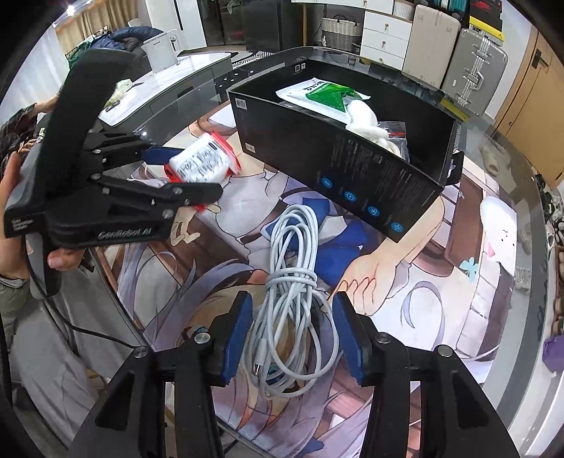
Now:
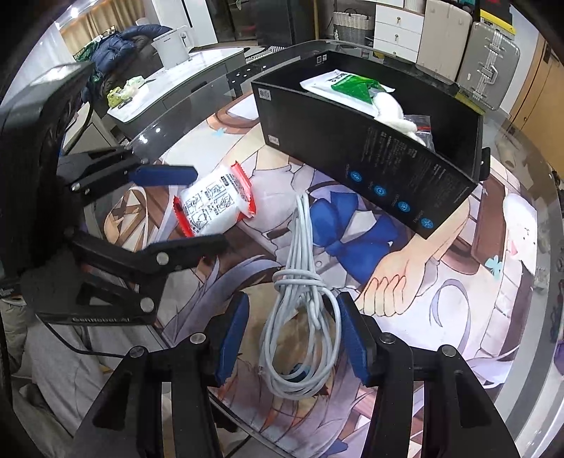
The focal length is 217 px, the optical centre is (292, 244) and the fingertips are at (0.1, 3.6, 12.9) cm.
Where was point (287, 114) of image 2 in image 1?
[262, 123]
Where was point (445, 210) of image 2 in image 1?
[414, 214]
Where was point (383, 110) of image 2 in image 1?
[356, 118]
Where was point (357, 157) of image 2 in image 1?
[327, 164]
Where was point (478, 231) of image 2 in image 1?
[452, 234]
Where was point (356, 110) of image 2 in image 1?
[329, 117]
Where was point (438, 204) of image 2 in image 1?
[406, 208]
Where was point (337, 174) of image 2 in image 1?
[309, 180]
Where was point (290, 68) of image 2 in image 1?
[268, 77]
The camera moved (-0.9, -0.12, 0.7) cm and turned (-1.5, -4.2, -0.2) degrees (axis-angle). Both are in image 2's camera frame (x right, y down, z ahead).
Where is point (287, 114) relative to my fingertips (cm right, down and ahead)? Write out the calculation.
Match in image 1: (262, 123)
Lens distortion: too large to triangulate
Depth ≈ 14.5 cm
Right of the camera ≈ -0.4 cm
Down from the camera ≈ -10.0 cm
From the fingertips = (right, down, depth) - fingertips = (-0.4, -10.0, 14.5) - (0.1, 3.6, 12.9) = (-0.5, -13.6, 1.6) cm
Between the fingers? no
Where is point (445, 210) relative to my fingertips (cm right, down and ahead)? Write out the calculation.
Match in image 1: (414, 214)
Lens distortion: too large to triangulate
Depth ≈ 11.3 cm
Right of the camera ≈ 9.9 cm
Down from the camera ≈ -2.2 cm
From the fingertips = (right, down, depth) - fingertips = (9.9, -2.2, 11.3) - (0.1, 3.6, 12.9) = (9.8, -5.8, -1.6) cm
Between the fingers? no
